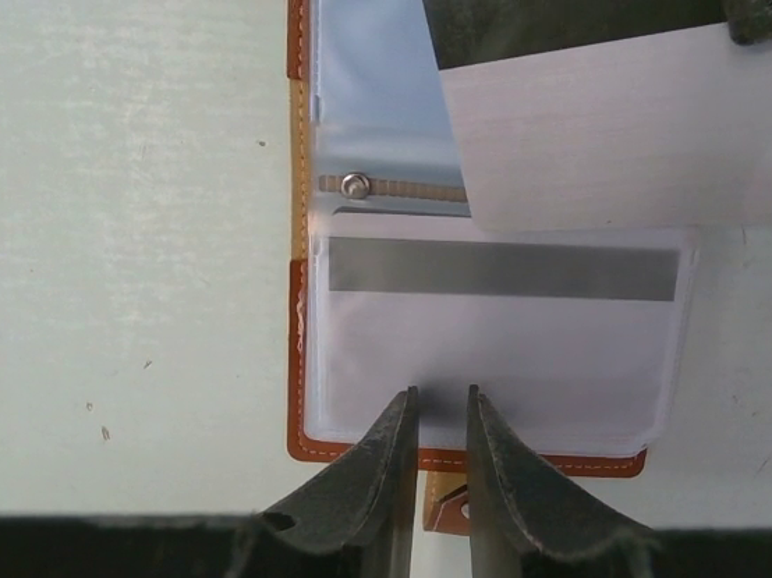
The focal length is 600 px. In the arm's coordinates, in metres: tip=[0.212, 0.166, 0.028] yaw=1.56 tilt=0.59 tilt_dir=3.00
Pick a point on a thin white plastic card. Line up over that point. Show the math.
Thin white plastic card: pixel (715, 133)
Spot straight below the gripper: (439, 399)
Error right in the image ≈ 0.043 m
Error up in the image ≈ 0.063 m
Image right, in the arm's axes = (cos(yaw), sin(yaw)) = (cos(1.56), sin(1.56)) = (0.011, 1.000)
Image up, in the arm's axes = (-sin(yaw), cos(yaw)) = (-1.000, 0.011)
Move = error right * image right + error up * image up = 0.043 * (0.011, 1.000) + 0.063 * (-1.000, 0.011) = (-0.063, 0.044) m
New position = tip + move = (0.212, 0.166) + (-0.063, 0.044) = (0.149, 0.210) m
Distance to move = sqrt((-0.063)^2 + 0.044^2) = 0.077 m
Lined up before moving (within 0.02 m)? 0.077 >= 0.02, so no
